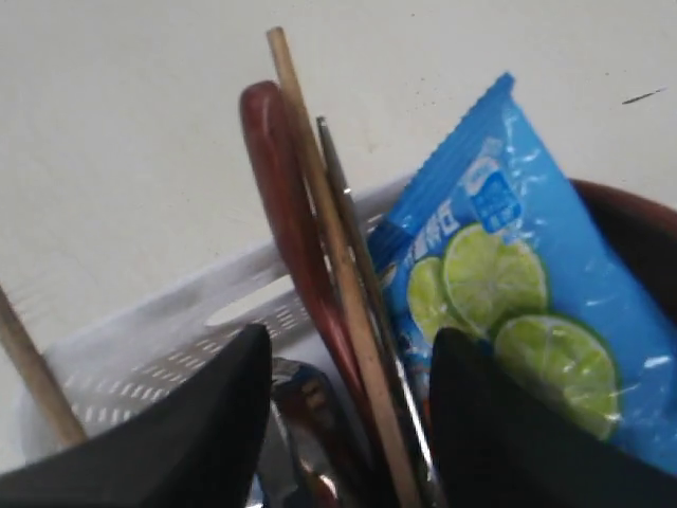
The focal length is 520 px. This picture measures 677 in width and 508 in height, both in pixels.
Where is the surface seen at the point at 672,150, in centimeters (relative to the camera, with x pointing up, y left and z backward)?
(3.9, -15.7, -24.6)

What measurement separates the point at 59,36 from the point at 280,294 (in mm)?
186

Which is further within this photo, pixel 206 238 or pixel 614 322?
pixel 206 238

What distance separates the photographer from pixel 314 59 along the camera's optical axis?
0.878ft

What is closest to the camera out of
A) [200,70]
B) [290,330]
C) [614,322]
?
[614,322]

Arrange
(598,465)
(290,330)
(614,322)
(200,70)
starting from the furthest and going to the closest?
(200,70) → (290,330) → (614,322) → (598,465)

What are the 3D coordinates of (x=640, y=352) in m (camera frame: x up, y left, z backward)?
(-0.020, -0.051, -0.089)

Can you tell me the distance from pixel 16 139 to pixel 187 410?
0.235m

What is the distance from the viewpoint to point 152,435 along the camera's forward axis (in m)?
0.070

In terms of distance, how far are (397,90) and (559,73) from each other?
81 millimetres

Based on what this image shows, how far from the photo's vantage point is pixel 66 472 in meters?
0.059

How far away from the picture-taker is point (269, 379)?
0.115m

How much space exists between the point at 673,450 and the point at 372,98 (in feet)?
0.671

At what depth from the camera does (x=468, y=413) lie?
0.091 metres

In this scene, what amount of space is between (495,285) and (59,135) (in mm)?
233

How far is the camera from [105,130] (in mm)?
257

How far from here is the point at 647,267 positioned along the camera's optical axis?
0.313 ft

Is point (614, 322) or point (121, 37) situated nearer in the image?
point (614, 322)

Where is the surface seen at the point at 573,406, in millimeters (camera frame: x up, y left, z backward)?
(-31, -43, -95)

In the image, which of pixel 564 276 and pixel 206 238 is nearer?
pixel 564 276

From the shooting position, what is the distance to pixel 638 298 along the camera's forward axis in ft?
0.296

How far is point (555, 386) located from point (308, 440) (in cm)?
7.5

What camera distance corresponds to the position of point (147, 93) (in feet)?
0.865
